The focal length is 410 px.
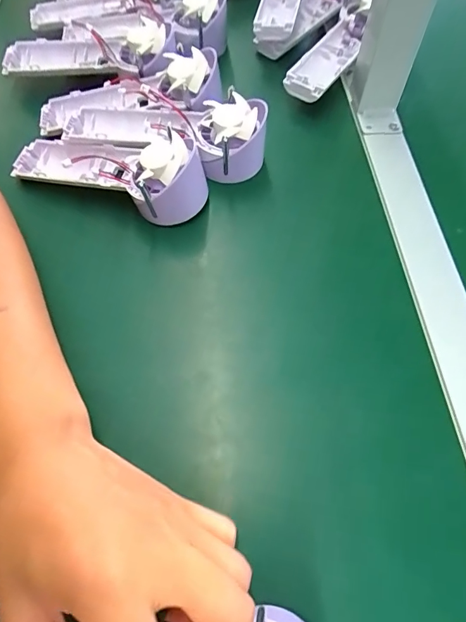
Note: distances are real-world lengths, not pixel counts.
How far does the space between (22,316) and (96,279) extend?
12.1 centimetres

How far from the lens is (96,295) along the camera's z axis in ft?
1.258

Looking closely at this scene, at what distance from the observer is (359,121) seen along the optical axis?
0.395 m

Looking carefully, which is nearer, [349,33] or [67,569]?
[67,569]

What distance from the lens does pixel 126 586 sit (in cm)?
16.7

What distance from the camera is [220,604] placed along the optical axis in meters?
0.170

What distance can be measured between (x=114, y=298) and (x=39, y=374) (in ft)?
0.503

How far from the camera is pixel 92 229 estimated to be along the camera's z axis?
35.7 centimetres

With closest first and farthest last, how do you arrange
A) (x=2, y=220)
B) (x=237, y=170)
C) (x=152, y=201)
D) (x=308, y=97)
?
(x=2, y=220) → (x=152, y=201) → (x=237, y=170) → (x=308, y=97)

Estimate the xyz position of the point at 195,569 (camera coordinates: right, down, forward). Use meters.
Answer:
(-0.016, 0.112, 0.180)

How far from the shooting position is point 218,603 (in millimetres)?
171

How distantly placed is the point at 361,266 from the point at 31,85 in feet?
1.316

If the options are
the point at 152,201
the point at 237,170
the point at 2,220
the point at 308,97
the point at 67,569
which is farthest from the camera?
the point at 308,97

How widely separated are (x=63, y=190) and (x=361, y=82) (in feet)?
1.015

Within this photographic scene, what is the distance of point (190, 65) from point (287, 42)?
132mm

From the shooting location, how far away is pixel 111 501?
19.2 cm

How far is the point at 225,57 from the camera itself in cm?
49.1

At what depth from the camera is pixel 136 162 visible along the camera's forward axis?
335mm

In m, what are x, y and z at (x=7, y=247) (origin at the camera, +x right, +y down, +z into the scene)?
(-0.151, -0.043, 0.276)

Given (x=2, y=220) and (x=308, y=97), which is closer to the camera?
(x=2, y=220)

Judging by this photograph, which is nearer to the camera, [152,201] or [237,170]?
[152,201]

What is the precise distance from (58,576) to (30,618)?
0.029 meters

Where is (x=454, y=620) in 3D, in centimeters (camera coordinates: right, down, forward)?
(19.9, 27.8, 37.2)
